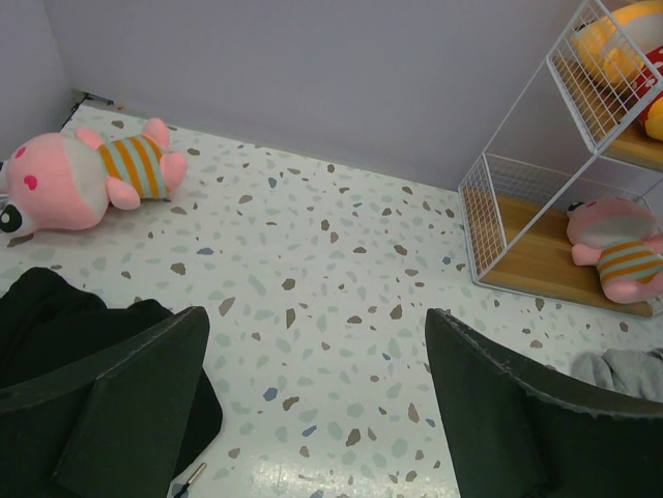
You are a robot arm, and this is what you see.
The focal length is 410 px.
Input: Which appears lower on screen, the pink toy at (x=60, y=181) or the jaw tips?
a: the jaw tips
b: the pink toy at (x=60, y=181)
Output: a
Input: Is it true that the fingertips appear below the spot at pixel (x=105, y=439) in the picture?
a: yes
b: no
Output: b
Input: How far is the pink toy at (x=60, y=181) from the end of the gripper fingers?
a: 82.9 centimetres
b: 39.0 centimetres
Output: b
